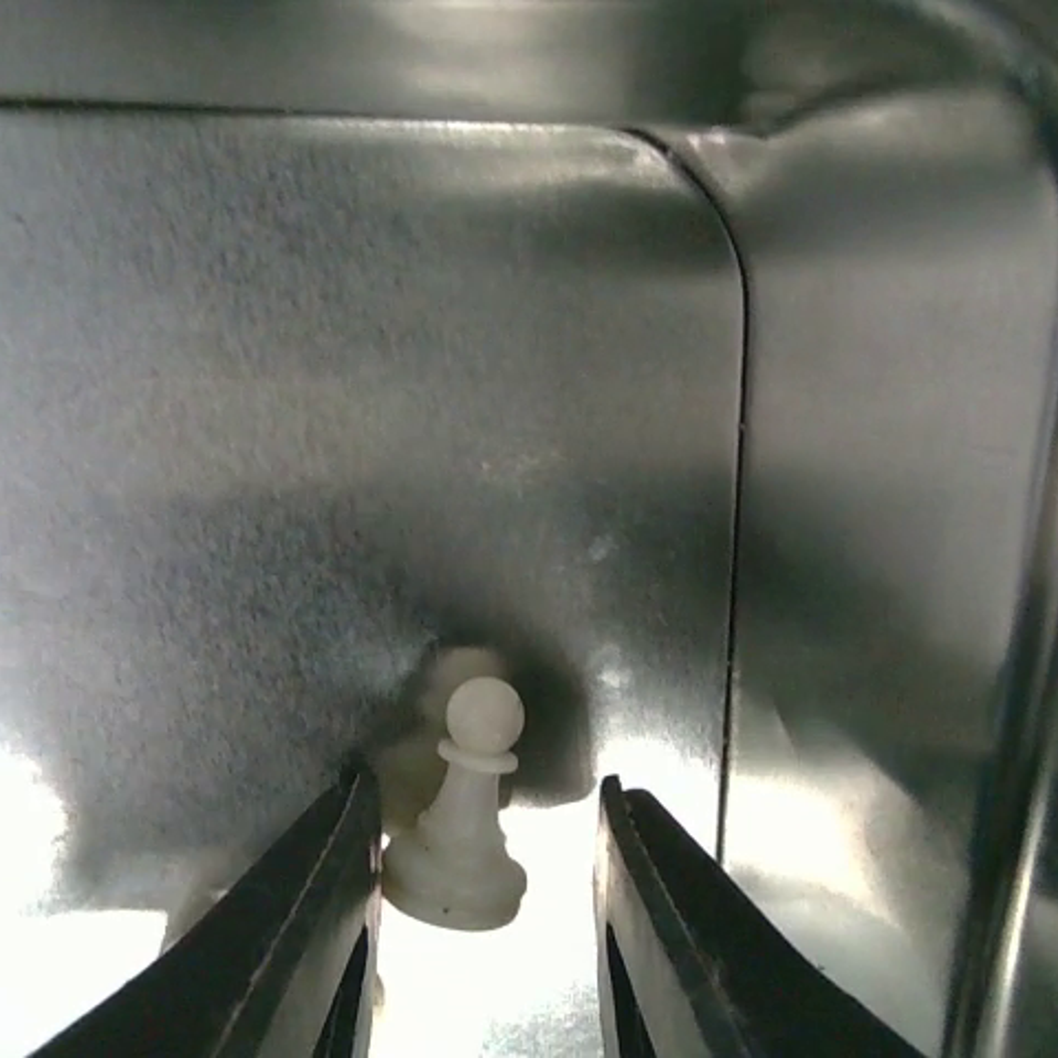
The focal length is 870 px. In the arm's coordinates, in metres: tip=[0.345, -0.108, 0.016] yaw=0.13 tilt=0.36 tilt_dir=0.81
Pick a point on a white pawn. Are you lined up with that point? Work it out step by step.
White pawn: pixel (450, 871)
Going straight down, the gripper lands at: (491, 833)
Gap right in the image ≈ -0.004 m
Gap up in the image ≈ -0.003 m
Image right, in the arm's axes = (cos(yaw), sin(yaw)) = (cos(0.13), sin(0.13)) = (0.992, 0.130)
Image up, in the arm's axes = (-sin(yaw), cos(yaw)) = (-0.130, 0.992)
Move = gap right × image right + gap up × image up = -0.004 × (0.992, 0.130) + (-0.003) × (-0.130, 0.992) = (-0.004, -0.003) m
New position = tip + move = (0.345, -0.108) + (-0.004, -0.003) = (0.341, -0.111) m
Distance to move = √((-0.004)² + (-0.003)²) = 0.005 m
Lined up (within 0.02 m)? 0.005 < 0.02, so yes
